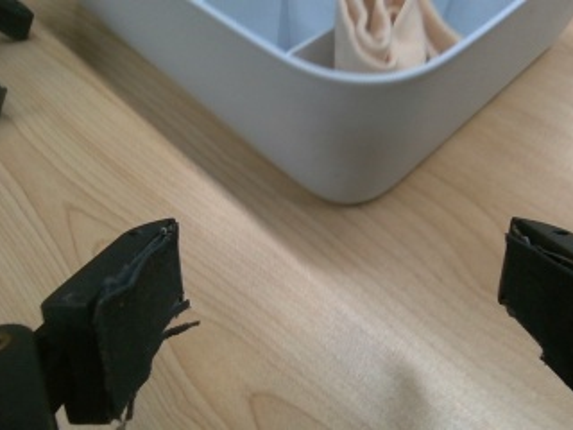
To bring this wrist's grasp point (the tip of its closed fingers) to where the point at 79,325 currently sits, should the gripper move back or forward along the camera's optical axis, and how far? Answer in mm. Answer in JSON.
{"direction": "back", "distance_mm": 52}

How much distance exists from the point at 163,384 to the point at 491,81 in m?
0.196

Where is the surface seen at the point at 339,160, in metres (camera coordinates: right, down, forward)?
(0.021, -0.021, 0.152)

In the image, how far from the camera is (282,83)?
0.441 feet

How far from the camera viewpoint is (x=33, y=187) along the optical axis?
0.206 m

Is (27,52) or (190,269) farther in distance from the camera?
(27,52)

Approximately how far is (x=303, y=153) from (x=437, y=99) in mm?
56

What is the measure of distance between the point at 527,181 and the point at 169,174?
18.1 centimetres

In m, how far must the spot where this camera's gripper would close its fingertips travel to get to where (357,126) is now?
0.044

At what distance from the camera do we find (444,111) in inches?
6.30

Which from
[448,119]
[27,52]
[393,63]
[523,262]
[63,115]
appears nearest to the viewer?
[523,262]

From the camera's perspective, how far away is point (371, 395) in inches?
5.58

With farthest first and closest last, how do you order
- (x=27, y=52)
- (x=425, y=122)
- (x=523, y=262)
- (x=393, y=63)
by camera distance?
(x=27, y=52) > (x=425, y=122) > (x=393, y=63) > (x=523, y=262)

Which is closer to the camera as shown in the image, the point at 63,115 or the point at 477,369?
the point at 477,369

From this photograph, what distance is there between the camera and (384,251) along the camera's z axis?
0.172 metres

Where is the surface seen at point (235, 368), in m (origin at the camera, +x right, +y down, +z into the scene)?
(-0.019, 0.059, 0.150)

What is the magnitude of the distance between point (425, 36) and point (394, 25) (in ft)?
0.056

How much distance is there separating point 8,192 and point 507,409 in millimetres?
246

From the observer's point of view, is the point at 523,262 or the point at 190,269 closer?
the point at 523,262

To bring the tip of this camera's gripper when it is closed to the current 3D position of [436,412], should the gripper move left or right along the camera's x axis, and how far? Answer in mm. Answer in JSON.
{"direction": "right", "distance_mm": 39}

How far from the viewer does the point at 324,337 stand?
0.154 m

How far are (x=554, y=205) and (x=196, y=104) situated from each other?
198mm

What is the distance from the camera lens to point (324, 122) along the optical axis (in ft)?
0.448

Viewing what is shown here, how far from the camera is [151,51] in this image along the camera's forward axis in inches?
9.14

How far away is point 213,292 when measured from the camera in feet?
0.549

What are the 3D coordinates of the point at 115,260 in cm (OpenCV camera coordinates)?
(-3.1, 0.8, 7.3)

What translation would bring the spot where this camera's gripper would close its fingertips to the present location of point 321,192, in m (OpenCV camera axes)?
(0.001, -0.017, 0.067)
